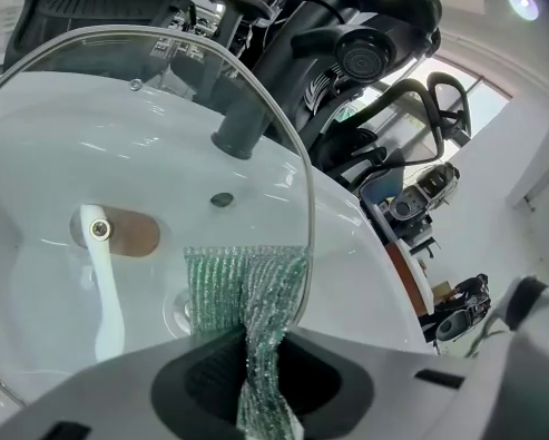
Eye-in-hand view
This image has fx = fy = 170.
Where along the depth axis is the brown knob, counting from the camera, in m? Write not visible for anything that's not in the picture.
0.096
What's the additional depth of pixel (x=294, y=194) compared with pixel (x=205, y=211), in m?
0.051
